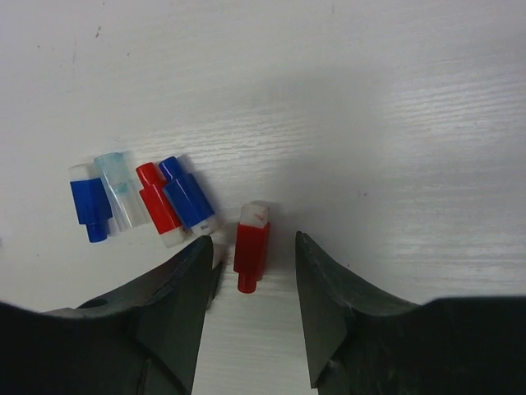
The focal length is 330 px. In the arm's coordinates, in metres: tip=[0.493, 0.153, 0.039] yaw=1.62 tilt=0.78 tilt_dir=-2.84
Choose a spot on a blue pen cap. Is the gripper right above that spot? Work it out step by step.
Blue pen cap: pixel (92, 203)
Where the gripper would land: (253, 241)
Error right in the image ≈ -0.082 m
Error up in the image ≈ 0.017 m
Image right, in the arm's axes = (cos(yaw), sin(yaw)) = (cos(1.62), sin(1.62)) = (-0.049, 0.999)
Image up, in the arm's axes = (-sin(yaw), cos(yaw)) = (-0.999, -0.049)
Move = error right × image right + error up × image up = -0.082 × (-0.049, 0.999) + 0.017 × (-0.999, -0.049) = (-0.013, -0.083) m
Target = tip + move = (0.493, 0.153) + (-0.013, -0.083) = (0.480, 0.070) m
Distance to move = √((-0.013)² + (-0.083)²) = 0.084 m
Lined up (within 0.02 m)? 0.084 ≥ 0.02, so no
